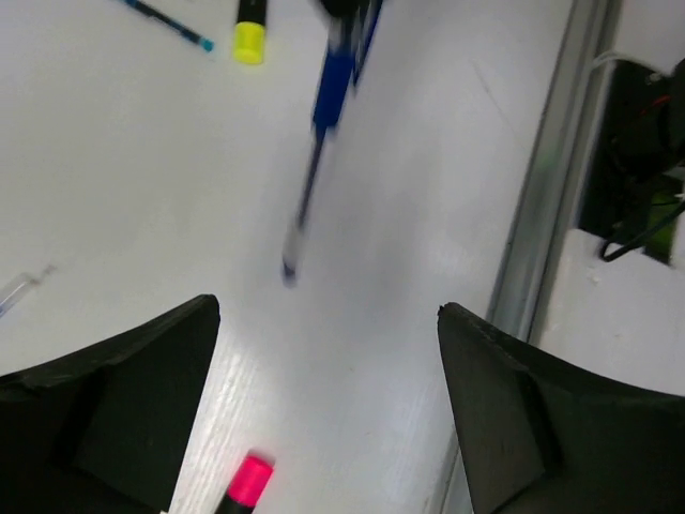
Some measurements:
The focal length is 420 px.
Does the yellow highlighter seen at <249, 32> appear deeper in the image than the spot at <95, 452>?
yes

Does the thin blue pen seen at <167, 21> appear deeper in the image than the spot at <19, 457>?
yes

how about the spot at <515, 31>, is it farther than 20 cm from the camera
yes

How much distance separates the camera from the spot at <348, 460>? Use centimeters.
About 37 cm from the camera.

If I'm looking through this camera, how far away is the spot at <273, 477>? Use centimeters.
I'd say 36 cm.

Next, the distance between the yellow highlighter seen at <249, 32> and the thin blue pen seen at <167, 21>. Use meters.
It comes to 0.08 m.

